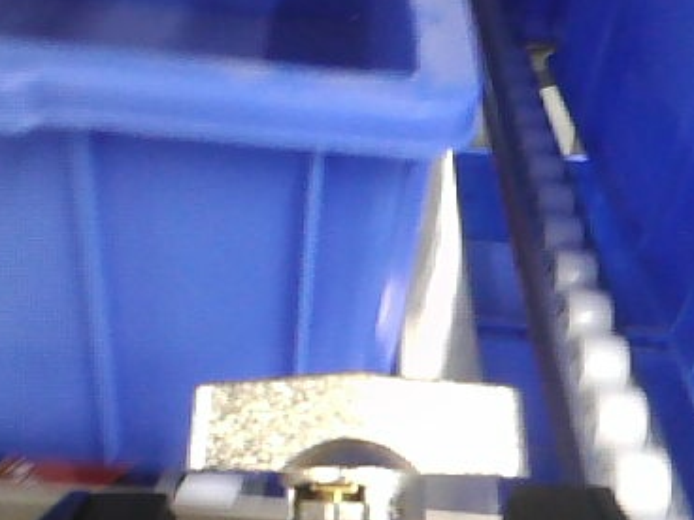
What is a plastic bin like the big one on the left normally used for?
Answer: It is normally used for storing or carrying items.
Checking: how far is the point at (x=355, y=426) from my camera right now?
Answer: Approx. 100 mm.
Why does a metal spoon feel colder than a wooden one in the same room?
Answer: Metal conducts heat away from your hand faster than wood does.
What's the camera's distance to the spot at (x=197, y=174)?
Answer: Approx. 254 mm.
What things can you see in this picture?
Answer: Blue plastic bins, a row of white rollers, a shiny metal piece
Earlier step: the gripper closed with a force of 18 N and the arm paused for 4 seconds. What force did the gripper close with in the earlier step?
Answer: The gripper closed with a force of 18 N.
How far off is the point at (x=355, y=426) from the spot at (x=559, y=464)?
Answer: Approx. 343 mm.
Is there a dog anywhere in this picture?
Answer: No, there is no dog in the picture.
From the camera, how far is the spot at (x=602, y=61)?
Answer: Approx. 549 mm.
